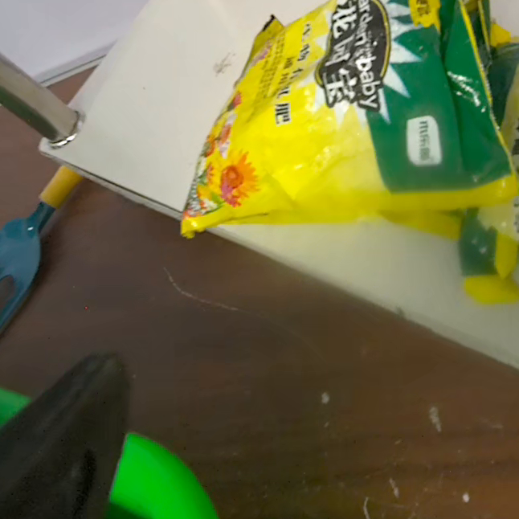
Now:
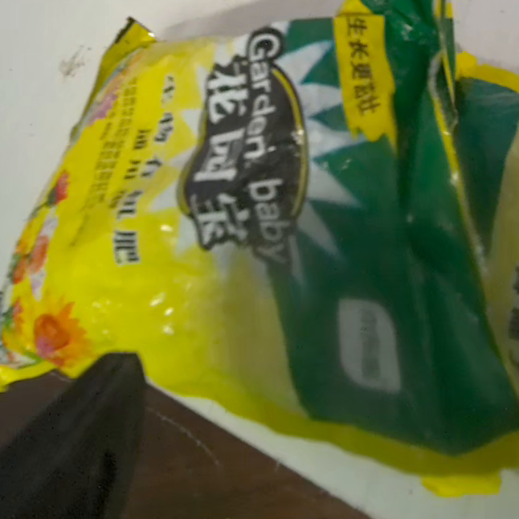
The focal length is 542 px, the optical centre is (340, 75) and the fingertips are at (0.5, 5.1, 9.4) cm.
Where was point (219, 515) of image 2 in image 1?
[322, 387]
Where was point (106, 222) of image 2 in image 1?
[269, 104]
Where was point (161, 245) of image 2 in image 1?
[303, 108]
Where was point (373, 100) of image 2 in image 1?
[427, 10]
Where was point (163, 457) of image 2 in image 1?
[274, 349]
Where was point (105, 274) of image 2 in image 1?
[269, 132]
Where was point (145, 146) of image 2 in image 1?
[291, 65]
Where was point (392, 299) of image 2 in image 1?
[437, 111]
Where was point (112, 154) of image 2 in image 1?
[270, 74]
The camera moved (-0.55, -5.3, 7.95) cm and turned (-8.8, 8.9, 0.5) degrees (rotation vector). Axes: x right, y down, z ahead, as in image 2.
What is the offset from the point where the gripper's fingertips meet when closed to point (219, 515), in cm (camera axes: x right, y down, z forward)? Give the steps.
Same point in image 1: (322, 387)
Lens distortion: small
Without the rotation = (322, 387) rotated by (8.8, -8.9, -0.5) degrees = (243, 289)
Shift in y = 289 - 515 = -226 px
Pixels from centre = 289 - 75 = 214 px
Depth = (focal length · move down - pixels from centre · move ahead) / shift = (542 · (-5.3) - 214 · 7.95) / (-226) = (-2872.6 - 1701.3) / (-226) = -4573.9 / (-226) = 20.2 cm
Right of the camera ≈ -4.6 cm
Down from the camera ≈ 15.4 cm
Offset = (right, down, depth) - fingertips = (-4.6, 15.4, 20.2) - (0.5, 5.1, 9.4) = (-5.1, 10.3, 10.8) cm
Is that point where the fingertips would close? no
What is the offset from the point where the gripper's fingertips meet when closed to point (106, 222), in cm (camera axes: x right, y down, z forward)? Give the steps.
Same point in image 1: (269, 104)
Lens distortion: small
Without the rotation = (269, 104) rotated by (8.8, -8.9, -0.5) degrees = (180, 21)
Shift in y = 21 - 222 = -201 px
Pixels from centre = 21 - 75 = -54 px
Depth = (focal length · move down - pixels from centre · move ahead) / shift = (542 · (-5.3) - (-54) · 7.95) / (-201) = (-2872.6 - (-429.3)) / (-201) = -2443.3 / (-201) = 12.2 cm
Right of the camera ≈ -5.3 cm
Down from the camera ≈ 3.1 cm
Offset = (right, down, depth) - fingertips = (-5.3, 3.1, 12.2) - (0.5, 5.1, 9.4) = (-5.8, -2.0, 2.8) cm
Is that point where the fingertips would close? no
